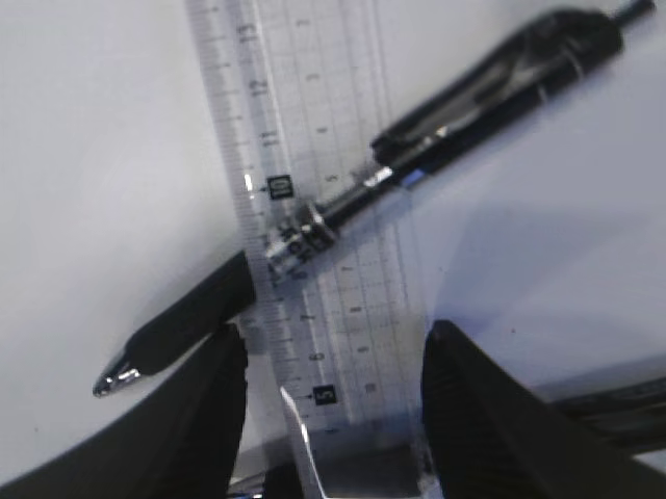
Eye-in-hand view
From the camera, how far is the black pen at pixel [343, 208]?
4.4 inches

Does the hand have to go higher or lower in its camera image to point at the black pen at pixel [343, 208]?
Up

